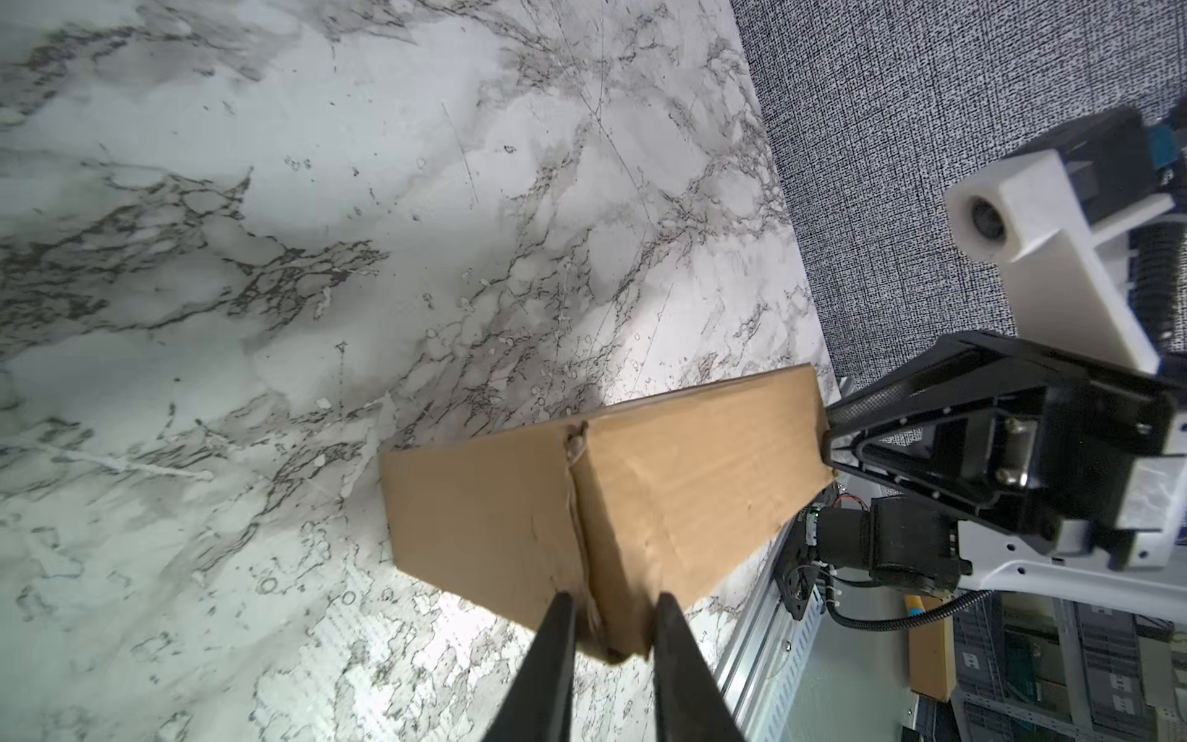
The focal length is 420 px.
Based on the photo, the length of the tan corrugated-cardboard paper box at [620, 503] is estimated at 0.166 m.
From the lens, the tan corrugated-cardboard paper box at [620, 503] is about 0.088 m away.
